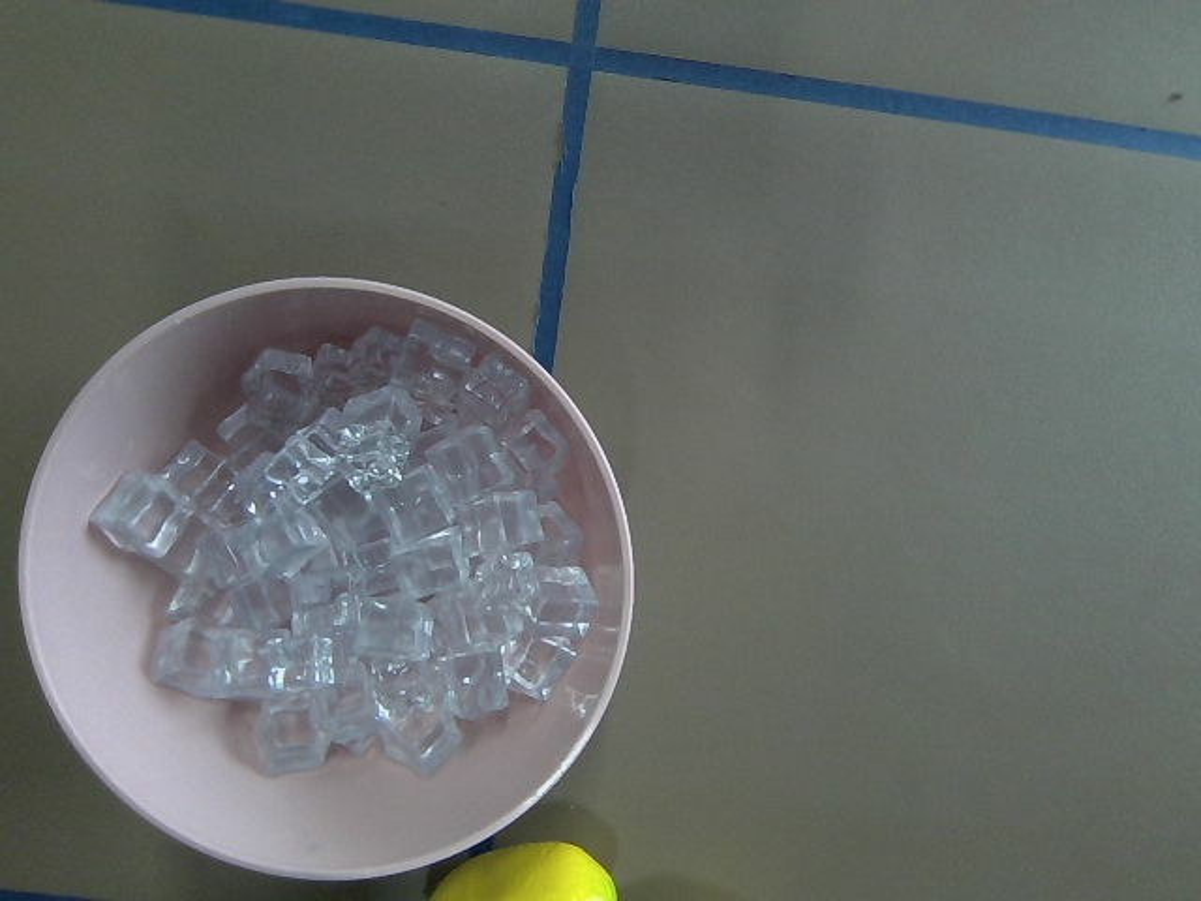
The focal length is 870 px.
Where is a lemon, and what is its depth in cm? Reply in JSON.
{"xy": [539, 871], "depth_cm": 36.0}
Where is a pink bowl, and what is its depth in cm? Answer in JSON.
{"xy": [364, 817], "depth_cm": 32.2}
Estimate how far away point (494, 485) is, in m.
0.326
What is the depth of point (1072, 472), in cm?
38.9
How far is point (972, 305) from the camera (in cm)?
38.3
